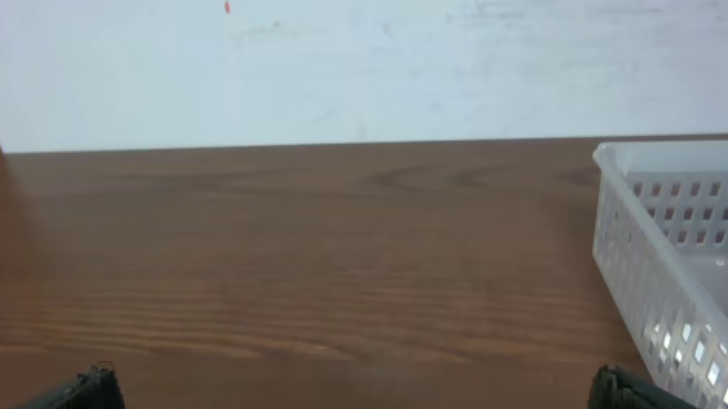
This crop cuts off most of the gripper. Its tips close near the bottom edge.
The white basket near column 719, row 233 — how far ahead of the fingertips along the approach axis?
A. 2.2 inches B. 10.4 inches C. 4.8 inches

B

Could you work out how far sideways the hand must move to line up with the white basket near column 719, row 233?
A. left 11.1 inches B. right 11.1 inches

B

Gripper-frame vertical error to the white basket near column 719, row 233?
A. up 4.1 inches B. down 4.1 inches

B

